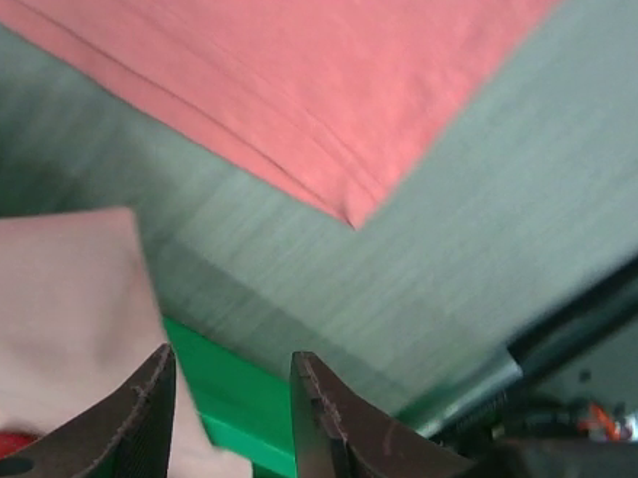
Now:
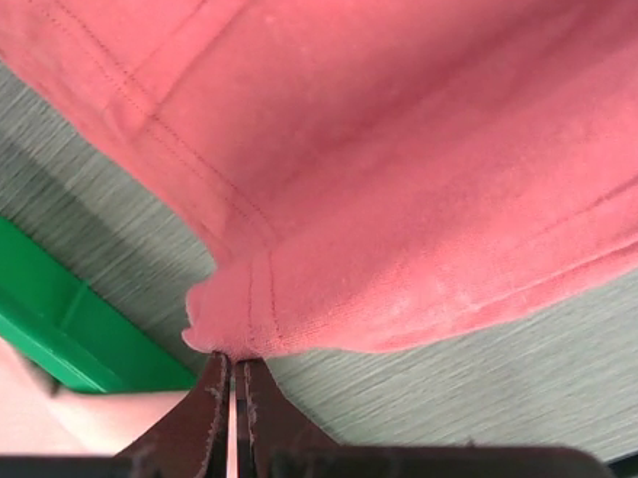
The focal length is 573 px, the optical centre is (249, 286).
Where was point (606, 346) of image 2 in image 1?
[582, 79]
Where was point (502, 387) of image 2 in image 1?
[458, 177]
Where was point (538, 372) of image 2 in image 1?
[501, 142]
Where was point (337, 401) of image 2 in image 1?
[250, 248]
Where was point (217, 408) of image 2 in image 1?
on the gripper
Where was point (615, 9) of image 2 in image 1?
out of view
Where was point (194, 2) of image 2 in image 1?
out of view
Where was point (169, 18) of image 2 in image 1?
out of view
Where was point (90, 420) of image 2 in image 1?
out of view
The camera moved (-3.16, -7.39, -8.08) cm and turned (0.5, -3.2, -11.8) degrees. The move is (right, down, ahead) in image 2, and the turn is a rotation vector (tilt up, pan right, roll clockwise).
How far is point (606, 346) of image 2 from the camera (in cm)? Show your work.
In image 1: (582, 79)
Lens distortion: small
Corrected for the turn = (582, 79) rotated by (-0.5, 3.2, 11.8) degrees = (662, 155)
Parallax in y = 155 - 346 = -191 px
Pixels from centre = 155 - 286 = -131 px
Depth = (focal length * move down - pixels from centre * move ahead) / parallax = (573 * (-7.39) - (-131) * (-8.08)) / (-191) = (-4234.47 - 1058.48) / (-191) = -5292.95 / (-191) = 27.7 cm
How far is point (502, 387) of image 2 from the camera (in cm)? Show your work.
In image 1: (458, 177)
Lens distortion: small
Corrected for the turn = (458, 177) rotated by (-0.5, 3.2, 11.8) degrees = (512, 229)
Parallax in y = 229 - 387 = -158 px
Pixels from centre = 229 - 286 = -57 px
Depth = (focal length * move down - pixels from centre * move ahead) / parallax = (573 * (-7.39) - (-57) * (-8.08)) / (-158) = (-4234.47 - 460.56) / (-158) = -4695.03 / (-158) = 29.7 cm
